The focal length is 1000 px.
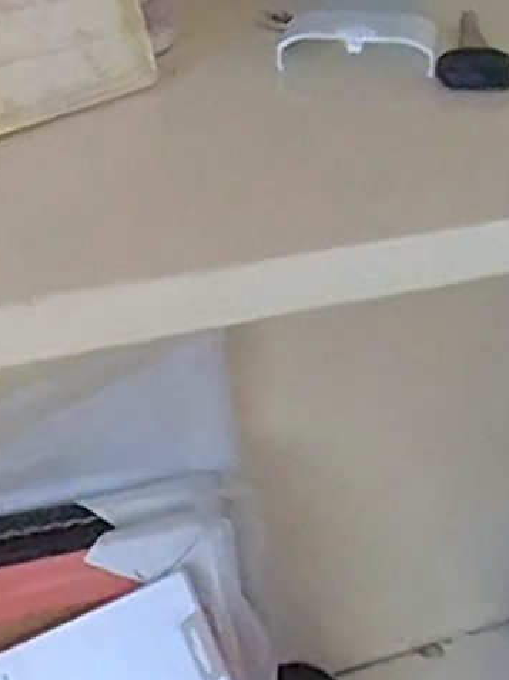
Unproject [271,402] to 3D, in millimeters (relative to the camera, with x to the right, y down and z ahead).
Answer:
(14, 45, 740)

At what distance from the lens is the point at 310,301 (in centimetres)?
24.6

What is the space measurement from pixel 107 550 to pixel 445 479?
26.1 centimetres

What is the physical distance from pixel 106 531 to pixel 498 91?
424mm

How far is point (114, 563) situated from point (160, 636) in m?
0.052

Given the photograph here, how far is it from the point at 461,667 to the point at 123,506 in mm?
361

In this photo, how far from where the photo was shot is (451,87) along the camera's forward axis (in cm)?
32.4

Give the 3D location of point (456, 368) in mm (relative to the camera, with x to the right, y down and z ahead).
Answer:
(140, 20, 682)

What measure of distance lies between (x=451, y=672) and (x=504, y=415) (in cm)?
26.5

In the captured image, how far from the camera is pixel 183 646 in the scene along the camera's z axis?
2.049 ft

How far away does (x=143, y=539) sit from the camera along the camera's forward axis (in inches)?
24.75

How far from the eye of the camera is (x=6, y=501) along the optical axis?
0.641 meters

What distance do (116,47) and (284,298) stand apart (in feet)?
0.399

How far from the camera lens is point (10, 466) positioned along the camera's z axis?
2.075 ft

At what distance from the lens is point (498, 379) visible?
679 millimetres

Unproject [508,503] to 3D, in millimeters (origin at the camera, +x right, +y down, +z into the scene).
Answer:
(191, 123, 745)

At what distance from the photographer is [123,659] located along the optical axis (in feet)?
2.070

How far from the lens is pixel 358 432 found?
0.740 metres
